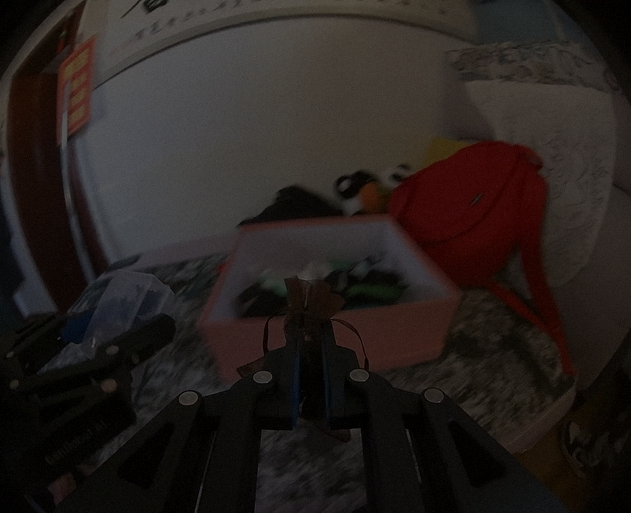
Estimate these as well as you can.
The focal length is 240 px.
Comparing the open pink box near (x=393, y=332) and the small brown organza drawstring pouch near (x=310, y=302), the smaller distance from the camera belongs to the small brown organza drawstring pouch.
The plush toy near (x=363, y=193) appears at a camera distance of 748 millimetres.
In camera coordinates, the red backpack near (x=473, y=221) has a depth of 470 millimetres.
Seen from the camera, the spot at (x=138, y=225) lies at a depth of 890 millimetres.
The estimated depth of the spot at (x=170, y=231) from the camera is 927 millimetres.
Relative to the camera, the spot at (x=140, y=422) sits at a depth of 256 millimetres.
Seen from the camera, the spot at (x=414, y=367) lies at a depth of 346 millimetres.
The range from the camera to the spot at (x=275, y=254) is 586 millimetres.
